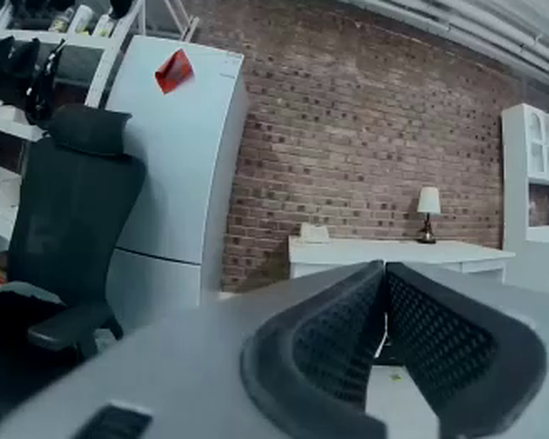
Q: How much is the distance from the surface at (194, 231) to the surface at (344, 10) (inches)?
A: 71.9 in
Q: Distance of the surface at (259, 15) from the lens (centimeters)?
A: 148.2 cm
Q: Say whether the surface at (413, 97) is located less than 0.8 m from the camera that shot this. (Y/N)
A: N
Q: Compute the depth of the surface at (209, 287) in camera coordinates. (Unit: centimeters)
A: 124.5 cm
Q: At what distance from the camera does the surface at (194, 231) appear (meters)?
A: 1.010 m
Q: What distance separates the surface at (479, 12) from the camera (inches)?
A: 39.3 in
